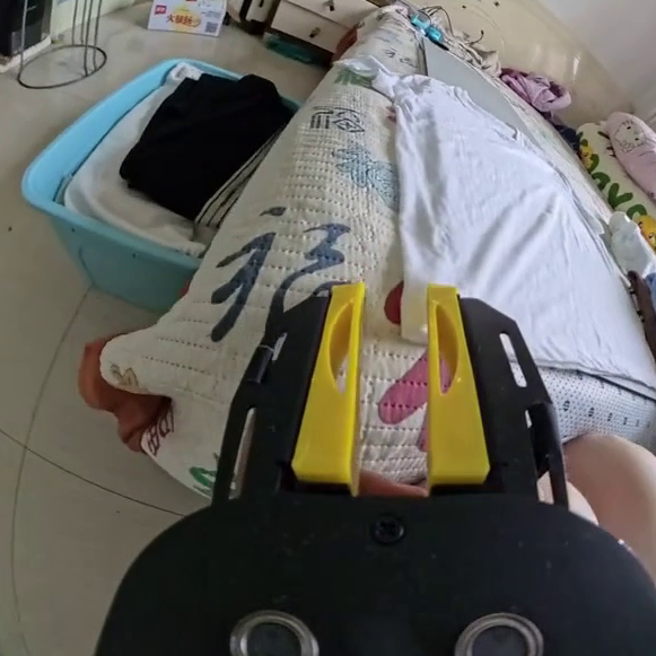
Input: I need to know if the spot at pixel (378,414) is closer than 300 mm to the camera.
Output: yes
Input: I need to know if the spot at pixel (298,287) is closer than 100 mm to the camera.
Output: no
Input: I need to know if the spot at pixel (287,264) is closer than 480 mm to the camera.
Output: yes
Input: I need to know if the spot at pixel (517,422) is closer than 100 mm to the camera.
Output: yes
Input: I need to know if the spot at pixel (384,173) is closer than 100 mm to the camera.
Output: no
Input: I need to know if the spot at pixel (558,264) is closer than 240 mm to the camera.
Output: no
